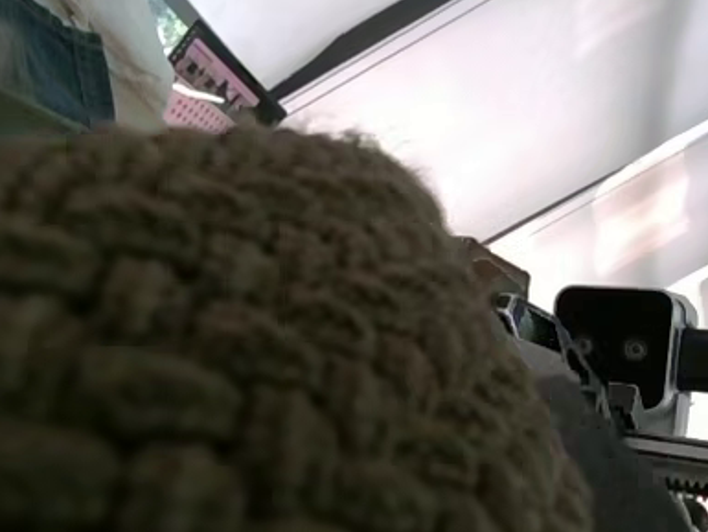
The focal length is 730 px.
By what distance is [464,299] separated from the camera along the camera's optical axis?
0.071m

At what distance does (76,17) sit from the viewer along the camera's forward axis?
0.594 metres

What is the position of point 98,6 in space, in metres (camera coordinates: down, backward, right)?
(-0.208, -0.609, -0.205)

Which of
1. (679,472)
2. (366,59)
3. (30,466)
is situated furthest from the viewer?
(366,59)

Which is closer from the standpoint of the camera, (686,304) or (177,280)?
(177,280)

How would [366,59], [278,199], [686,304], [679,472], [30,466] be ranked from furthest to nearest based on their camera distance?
[366,59], [686,304], [679,472], [278,199], [30,466]

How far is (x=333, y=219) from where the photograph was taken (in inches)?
2.69

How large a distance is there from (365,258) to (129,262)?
0.80 inches

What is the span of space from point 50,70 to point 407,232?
1.602 ft

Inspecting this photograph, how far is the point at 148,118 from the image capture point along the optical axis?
678mm

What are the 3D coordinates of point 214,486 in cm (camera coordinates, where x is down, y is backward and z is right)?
(1.6, -5.3, -1.0)

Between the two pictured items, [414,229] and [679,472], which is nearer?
[414,229]

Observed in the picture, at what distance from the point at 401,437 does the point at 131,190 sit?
32 millimetres

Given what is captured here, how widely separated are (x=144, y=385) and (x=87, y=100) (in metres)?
0.510

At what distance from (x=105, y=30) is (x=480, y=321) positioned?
623mm

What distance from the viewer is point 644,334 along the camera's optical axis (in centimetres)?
23.8

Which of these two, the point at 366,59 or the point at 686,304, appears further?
the point at 366,59

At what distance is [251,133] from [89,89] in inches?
19.86

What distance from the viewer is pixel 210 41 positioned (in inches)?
40.84

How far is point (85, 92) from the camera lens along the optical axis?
524mm

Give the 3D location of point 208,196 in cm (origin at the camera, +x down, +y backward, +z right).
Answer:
(-0.6, -6.6, -1.3)

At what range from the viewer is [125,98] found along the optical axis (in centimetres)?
64.9

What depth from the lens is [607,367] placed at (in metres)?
0.236
